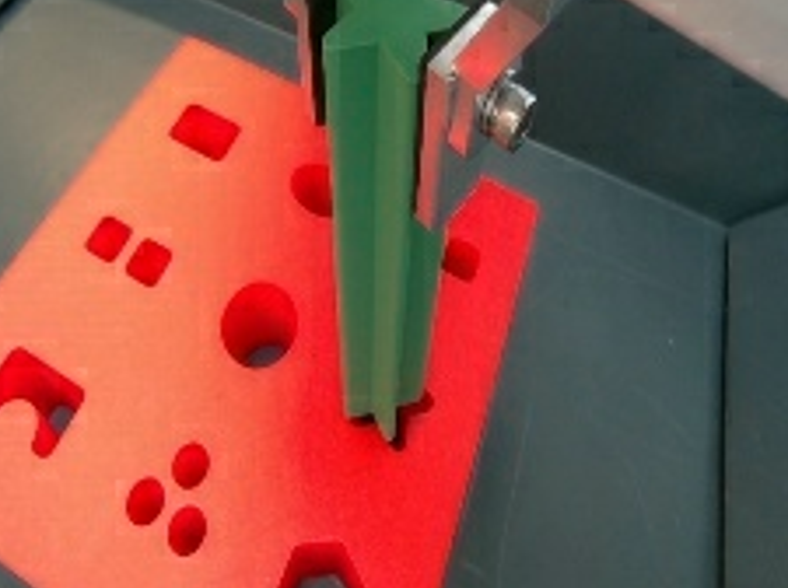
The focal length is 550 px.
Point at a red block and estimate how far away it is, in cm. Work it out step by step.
Location: (141, 421)
Edge pixels: (6, 277), (461, 501)
Apparent size = √((461 − 6)² + (501 − 277)²) = 507 px
Physical size ≈ 22.9 cm
Distance = focal length × physical size ÷ apparent size = 550 × 22.9 ÷ 507 = 24.8 cm
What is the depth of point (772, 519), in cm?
26.0
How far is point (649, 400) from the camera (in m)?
0.312
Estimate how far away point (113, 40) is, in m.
0.418
